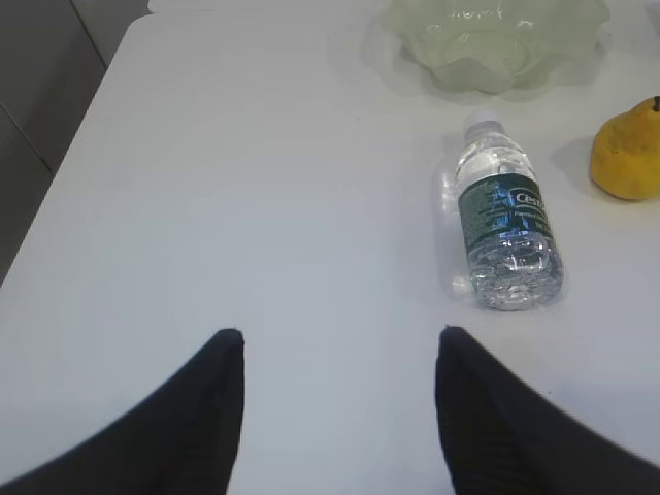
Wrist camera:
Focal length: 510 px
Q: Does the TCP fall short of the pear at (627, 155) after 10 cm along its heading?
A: Yes
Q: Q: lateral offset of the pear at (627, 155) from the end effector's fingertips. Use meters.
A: Right: 0.218 m
